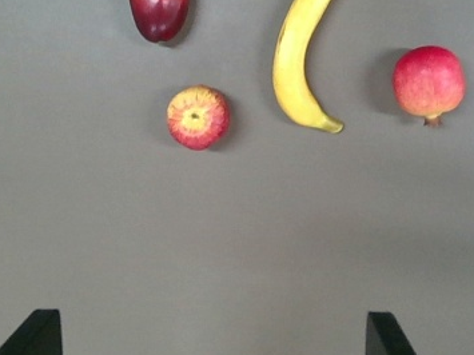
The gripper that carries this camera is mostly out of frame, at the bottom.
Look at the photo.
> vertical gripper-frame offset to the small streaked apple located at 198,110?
6.3 cm up
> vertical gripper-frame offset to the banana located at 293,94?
8.0 cm up
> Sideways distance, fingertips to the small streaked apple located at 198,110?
4.3 cm left
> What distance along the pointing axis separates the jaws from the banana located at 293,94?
Around 42.9 cm
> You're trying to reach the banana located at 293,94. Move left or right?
Right
